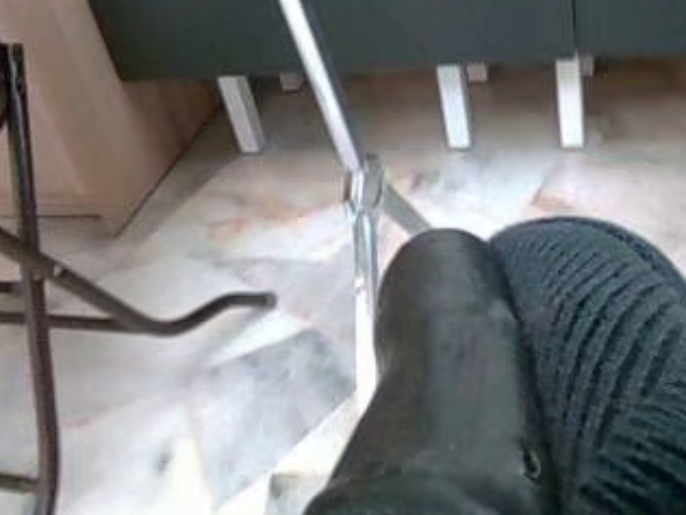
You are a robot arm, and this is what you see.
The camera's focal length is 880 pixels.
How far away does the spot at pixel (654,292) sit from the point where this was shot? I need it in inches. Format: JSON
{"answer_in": 2.9}

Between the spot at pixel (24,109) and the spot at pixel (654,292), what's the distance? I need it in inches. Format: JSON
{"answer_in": 34.4}

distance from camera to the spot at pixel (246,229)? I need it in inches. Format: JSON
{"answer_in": 56.2}

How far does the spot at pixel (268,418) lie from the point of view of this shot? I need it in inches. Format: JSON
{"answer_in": 43.6}

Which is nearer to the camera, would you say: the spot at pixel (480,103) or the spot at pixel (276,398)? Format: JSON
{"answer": "spot at pixel (276,398)"}

